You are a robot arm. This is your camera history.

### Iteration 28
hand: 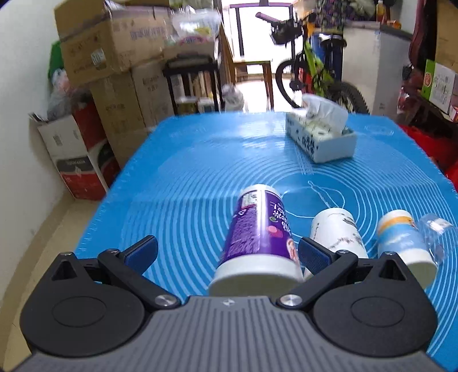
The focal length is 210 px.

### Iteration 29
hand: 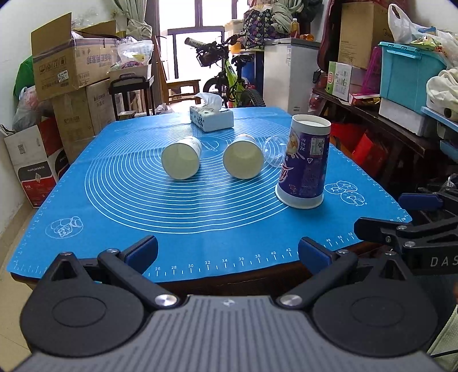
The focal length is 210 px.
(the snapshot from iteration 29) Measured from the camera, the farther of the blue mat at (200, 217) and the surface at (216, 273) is the blue mat at (200, 217).
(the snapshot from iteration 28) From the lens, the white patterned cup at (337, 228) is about 17.6 cm away.
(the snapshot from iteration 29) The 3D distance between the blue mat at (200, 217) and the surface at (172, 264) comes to 8.8 cm.
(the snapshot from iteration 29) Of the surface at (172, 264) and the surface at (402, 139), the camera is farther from the surface at (402, 139).
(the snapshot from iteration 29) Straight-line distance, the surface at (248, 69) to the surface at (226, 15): 128.4 cm.
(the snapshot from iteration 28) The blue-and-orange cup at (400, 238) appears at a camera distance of 15.2 cm.
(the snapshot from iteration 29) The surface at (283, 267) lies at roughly 23.4 cm from the camera.
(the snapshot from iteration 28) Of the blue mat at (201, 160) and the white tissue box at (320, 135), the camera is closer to the white tissue box.
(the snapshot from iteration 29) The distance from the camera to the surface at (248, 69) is 219.8 cm.
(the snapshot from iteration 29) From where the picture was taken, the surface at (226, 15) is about 247.8 cm away.
